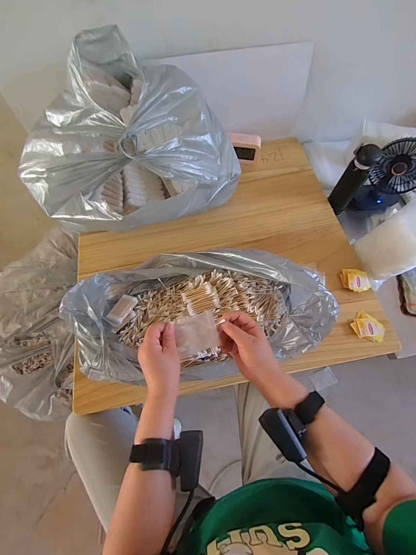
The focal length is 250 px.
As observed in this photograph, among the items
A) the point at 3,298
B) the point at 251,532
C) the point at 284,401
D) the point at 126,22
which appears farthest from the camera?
the point at 3,298

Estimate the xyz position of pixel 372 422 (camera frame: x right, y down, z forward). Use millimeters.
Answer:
(662, 583, 1005)

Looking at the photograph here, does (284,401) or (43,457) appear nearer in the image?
(284,401)

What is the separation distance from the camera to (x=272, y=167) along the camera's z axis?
86.2 cm

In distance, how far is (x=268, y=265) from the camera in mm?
515

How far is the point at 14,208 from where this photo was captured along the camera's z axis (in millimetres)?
1420

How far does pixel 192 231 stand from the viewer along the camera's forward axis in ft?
2.499

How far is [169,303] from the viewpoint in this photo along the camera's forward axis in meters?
0.626

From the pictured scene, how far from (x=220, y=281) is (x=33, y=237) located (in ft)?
4.254

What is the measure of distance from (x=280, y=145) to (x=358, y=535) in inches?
39.87

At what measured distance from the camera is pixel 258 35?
65.7cm

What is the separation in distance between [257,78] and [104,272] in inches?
28.33

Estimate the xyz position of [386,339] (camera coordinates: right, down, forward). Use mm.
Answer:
(440, 152, 619)

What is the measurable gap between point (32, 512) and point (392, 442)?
136.0cm

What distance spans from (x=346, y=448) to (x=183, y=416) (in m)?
0.795

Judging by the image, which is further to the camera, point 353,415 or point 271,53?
point 353,415

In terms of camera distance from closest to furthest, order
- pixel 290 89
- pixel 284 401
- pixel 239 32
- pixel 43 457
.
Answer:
1. pixel 284 401
2. pixel 239 32
3. pixel 290 89
4. pixel 43 457

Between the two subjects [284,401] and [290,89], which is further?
[290,89]

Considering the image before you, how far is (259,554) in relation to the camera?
268 millimetres

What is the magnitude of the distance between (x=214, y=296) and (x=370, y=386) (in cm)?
93.9

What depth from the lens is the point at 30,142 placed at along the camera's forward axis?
0.576 meters

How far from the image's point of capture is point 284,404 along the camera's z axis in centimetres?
38.2

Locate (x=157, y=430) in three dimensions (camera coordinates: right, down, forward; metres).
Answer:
(-0.074, 0.226, 0.362)
